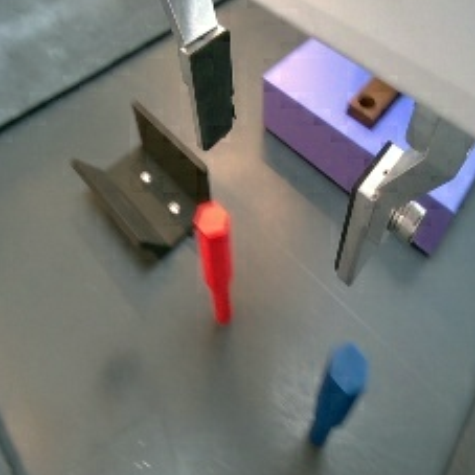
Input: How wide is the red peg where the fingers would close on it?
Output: 2.1 cm
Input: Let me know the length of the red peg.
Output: 9.6 cm
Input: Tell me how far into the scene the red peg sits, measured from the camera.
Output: 21.9 cm
